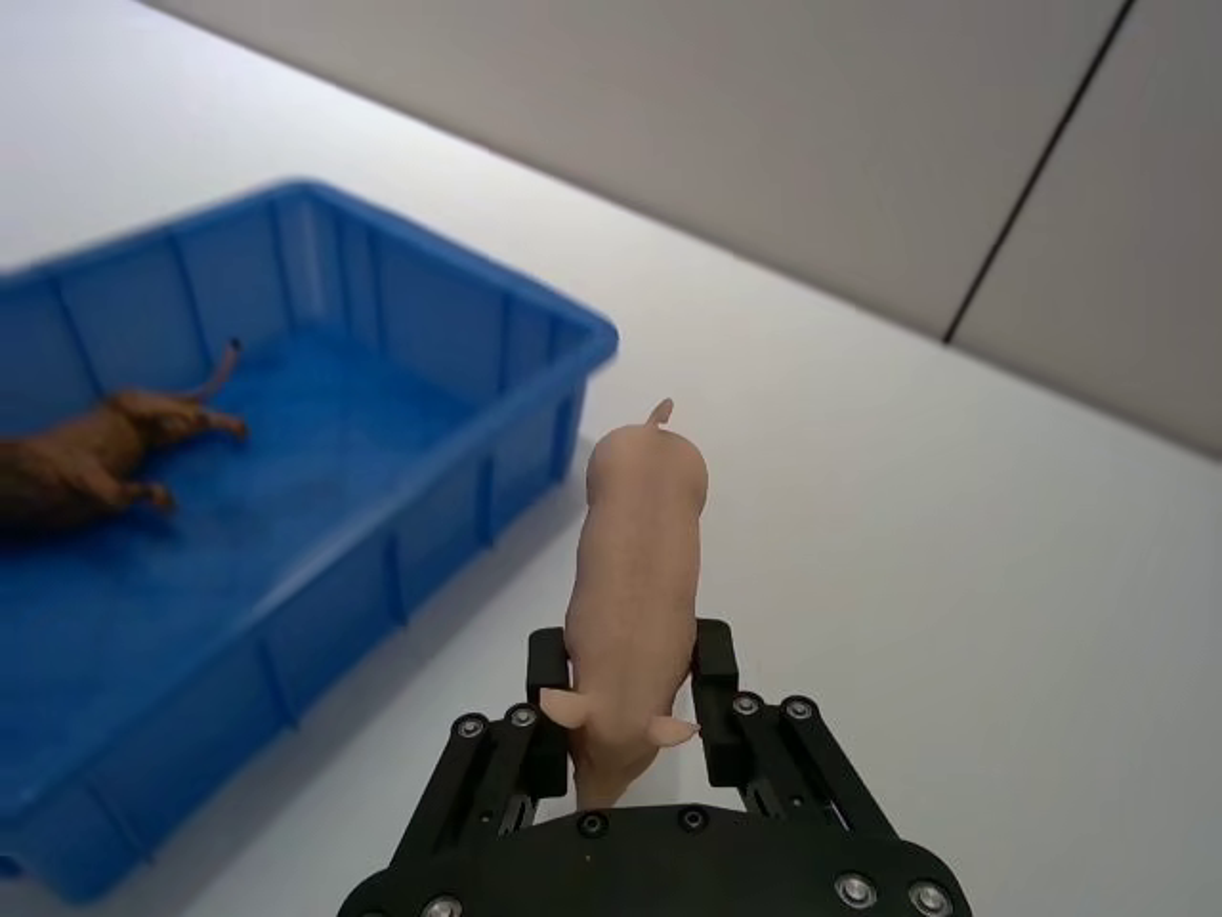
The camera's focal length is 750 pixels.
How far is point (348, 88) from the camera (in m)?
0.61
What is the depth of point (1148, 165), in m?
0.37
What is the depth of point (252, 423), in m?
0.32
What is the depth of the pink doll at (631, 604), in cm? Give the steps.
Real size ≈ 2.8 cm
Endpoints: (570, 602), (696, 608)
Apparent size = √((696 − 570)² + (608 − 602)²) = 126 px
Depth = focal length × real size / apparent size = 750 × 2.8 / 126 = 16.7 cm
